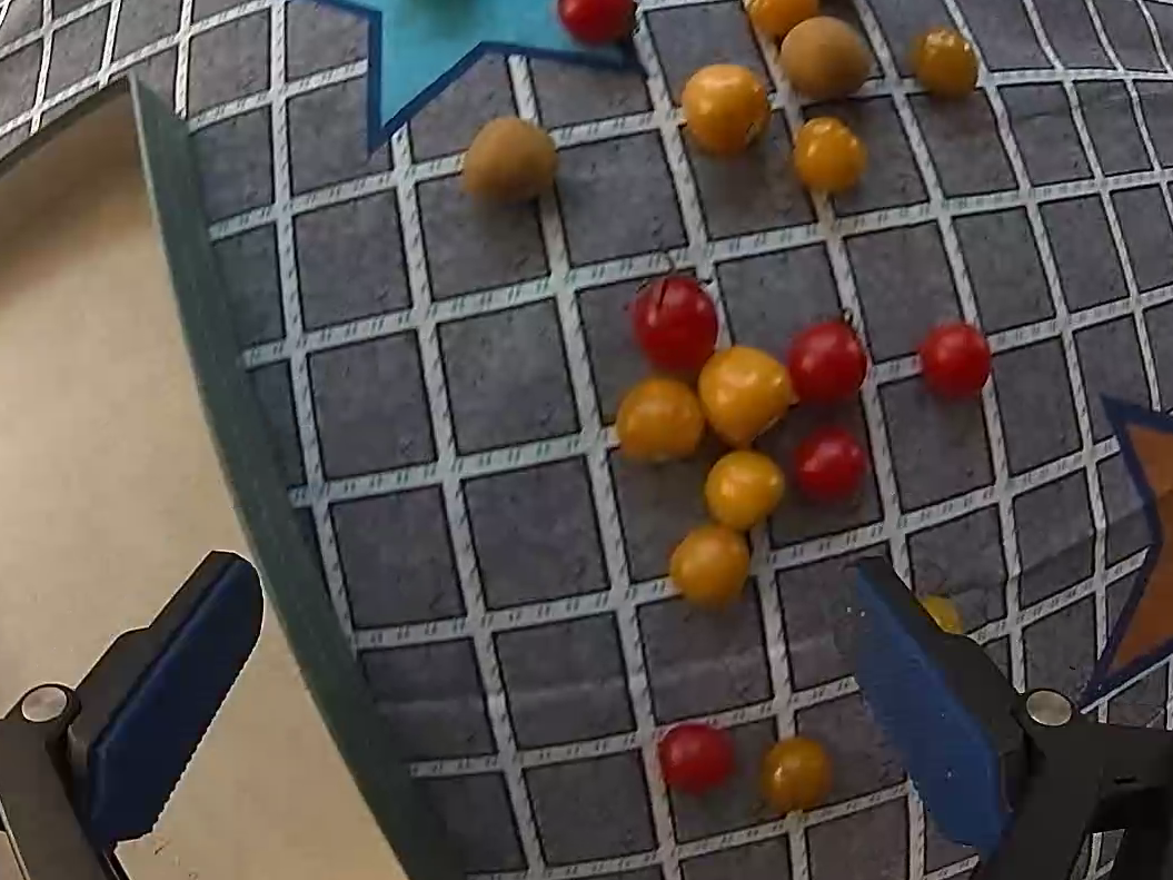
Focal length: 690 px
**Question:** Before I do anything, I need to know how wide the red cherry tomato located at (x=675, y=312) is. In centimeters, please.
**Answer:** 2 cm

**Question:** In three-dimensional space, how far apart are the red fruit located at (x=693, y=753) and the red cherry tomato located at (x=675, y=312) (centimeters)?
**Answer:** 12 cm

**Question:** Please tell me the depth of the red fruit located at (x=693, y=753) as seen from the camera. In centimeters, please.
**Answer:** 16 cm

